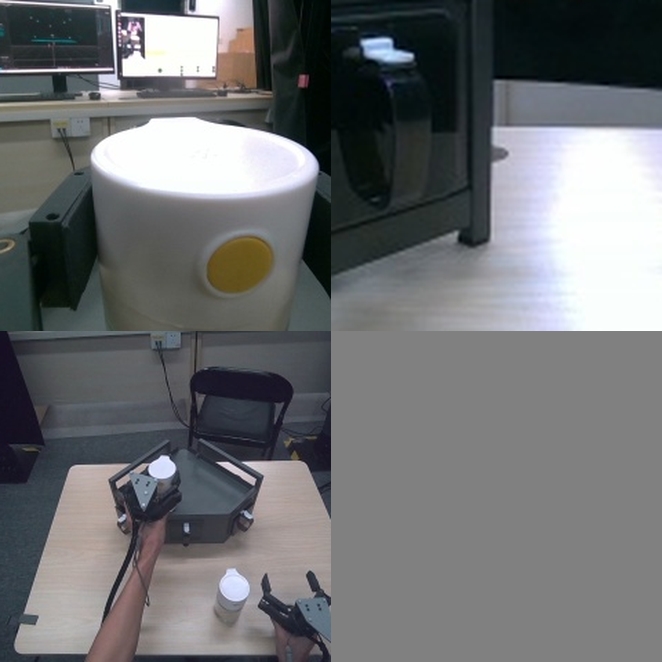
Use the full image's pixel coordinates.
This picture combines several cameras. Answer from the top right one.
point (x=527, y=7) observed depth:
98.3 cm
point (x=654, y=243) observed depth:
36.7 cm
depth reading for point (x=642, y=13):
91.8 cm
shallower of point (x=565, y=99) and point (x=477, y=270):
point (x=477, y=270)
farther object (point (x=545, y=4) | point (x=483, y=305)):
point (x=545, y=4)
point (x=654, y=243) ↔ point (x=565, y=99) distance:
116.2 cm
